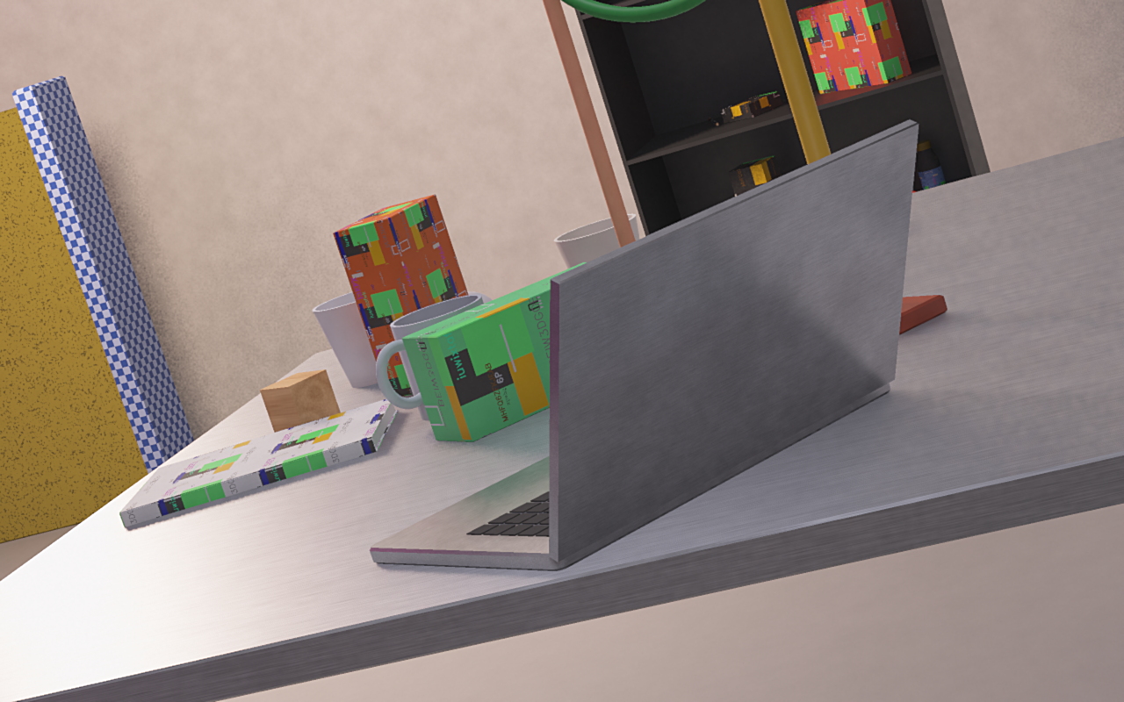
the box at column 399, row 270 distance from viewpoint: 2.1 meters
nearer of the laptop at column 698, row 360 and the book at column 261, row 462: the laptop
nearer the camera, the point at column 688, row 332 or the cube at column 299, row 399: the point at column 688, row 332
